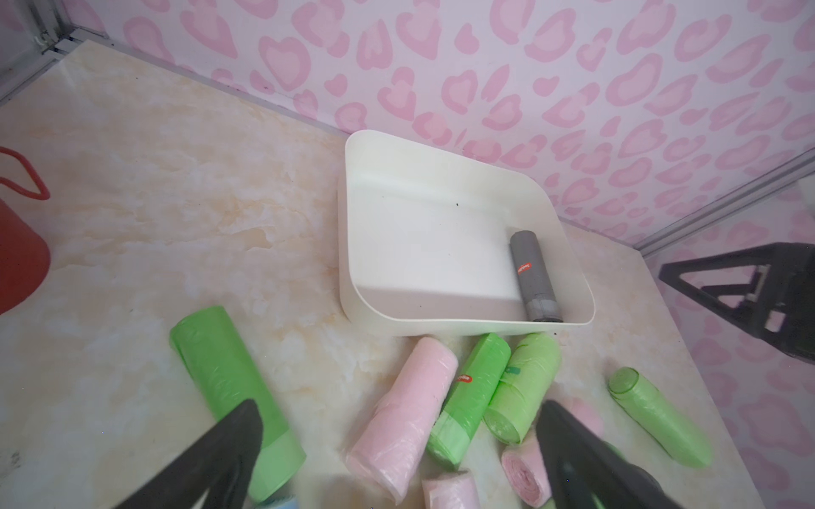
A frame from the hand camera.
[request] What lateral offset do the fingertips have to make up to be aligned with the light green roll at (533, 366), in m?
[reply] right 0.164
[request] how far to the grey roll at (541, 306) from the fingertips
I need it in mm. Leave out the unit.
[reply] 376
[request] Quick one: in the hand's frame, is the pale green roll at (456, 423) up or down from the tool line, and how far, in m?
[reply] down 0.182
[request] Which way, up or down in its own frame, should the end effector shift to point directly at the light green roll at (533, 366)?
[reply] down
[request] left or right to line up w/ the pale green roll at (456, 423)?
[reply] right
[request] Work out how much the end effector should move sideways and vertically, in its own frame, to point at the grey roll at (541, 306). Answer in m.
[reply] right 0.206 and down 0.161
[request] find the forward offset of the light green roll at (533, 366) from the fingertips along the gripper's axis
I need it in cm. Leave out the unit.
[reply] 18.8
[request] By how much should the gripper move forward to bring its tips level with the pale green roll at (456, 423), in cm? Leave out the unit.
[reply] 12.0
